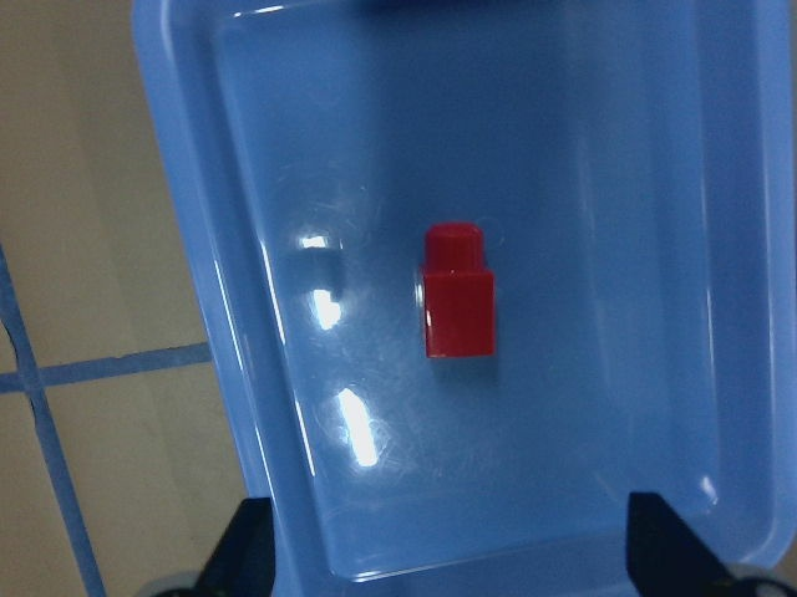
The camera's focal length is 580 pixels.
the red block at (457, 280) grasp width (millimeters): 31
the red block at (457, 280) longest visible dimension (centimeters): 6.1
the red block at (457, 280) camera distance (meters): 0.249
